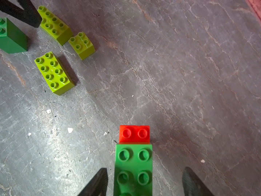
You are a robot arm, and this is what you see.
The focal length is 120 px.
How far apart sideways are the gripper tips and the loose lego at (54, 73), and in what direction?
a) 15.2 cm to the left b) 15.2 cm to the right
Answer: a
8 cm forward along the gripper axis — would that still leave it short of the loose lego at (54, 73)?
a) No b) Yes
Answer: b
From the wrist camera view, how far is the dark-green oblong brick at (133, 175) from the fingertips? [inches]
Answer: 0.4 in
